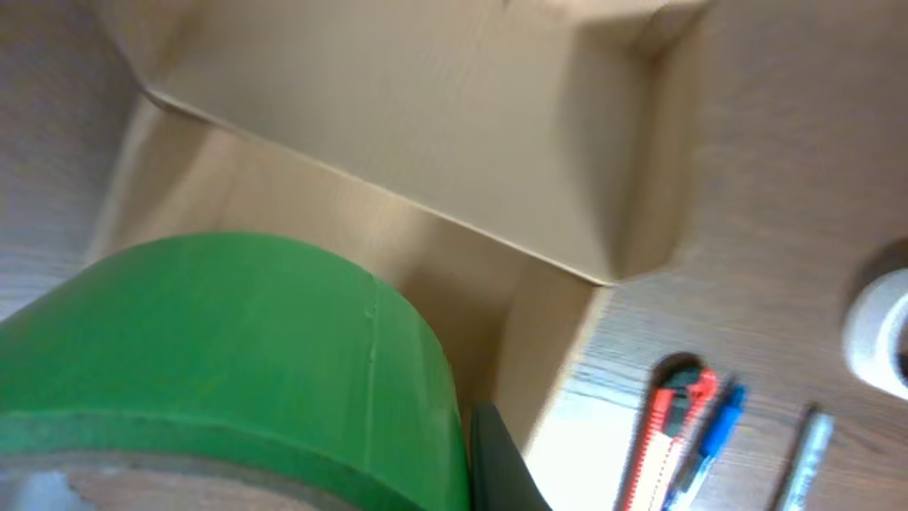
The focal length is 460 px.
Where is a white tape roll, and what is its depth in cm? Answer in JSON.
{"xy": [877, 314], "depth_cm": 30.5}
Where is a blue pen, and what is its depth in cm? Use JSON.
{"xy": [695, 470], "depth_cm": 32.2}
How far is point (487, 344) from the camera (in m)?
0.294
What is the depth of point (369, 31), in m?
0.196
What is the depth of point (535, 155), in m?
0.205
